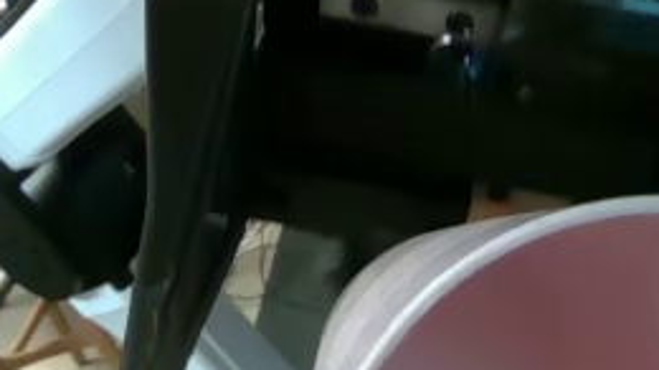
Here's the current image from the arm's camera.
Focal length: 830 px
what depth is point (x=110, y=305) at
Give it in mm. Somewhere near 450 mm.
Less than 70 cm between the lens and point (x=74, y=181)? yes
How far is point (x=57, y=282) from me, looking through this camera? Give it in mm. Maybe 429 mm.
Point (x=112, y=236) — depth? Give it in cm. Somewhere near 43.3 cm.
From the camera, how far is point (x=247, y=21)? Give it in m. Somewhere near 0.153 m.
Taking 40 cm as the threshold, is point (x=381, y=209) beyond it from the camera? no
